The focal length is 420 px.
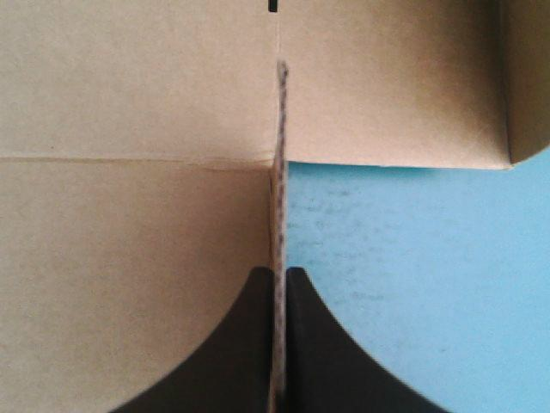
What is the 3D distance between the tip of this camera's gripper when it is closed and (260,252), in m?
0.064

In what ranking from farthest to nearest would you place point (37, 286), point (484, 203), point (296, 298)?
point (484, 203) > point (37, 286) > point (296, 298)

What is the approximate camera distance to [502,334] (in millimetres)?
207

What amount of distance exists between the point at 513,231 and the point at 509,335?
0.165ft

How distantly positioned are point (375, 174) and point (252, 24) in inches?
3.45

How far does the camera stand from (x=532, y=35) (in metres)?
0.181

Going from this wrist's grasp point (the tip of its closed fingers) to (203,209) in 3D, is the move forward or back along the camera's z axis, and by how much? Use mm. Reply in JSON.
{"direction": "forward", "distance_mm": 60}

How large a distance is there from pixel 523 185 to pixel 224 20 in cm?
16.4

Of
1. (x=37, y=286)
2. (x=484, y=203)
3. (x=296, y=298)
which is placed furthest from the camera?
(x=484, y=203)

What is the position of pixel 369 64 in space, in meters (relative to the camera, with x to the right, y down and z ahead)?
(0.044, -0.056, 0.196)

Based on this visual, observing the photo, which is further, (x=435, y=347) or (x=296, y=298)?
(x=435, y=347)

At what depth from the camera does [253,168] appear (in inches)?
7.33

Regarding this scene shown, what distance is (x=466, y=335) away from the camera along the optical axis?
20.4cm

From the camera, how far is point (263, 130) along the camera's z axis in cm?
18.7

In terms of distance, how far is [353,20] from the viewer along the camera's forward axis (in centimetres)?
19.6

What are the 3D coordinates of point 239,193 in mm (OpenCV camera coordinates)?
(-15, 3, 185)

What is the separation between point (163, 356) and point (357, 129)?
0.129m

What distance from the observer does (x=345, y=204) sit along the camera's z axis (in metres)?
0.196

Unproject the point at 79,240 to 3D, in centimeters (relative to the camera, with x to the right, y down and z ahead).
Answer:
(-7.9, 2.2, 17.4)

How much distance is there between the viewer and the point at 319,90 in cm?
19.2

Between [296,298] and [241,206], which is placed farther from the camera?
[241,206]

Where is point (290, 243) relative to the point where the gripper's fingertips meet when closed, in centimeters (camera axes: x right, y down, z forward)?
(0.6, -0.6, 6.9)

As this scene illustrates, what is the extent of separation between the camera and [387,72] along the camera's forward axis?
0.197 meters

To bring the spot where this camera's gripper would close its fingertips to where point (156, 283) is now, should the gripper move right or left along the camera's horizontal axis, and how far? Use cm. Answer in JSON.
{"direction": "left", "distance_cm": 5.0}

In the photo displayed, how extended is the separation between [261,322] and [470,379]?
0.535ft

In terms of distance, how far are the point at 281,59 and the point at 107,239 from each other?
107 millimetres
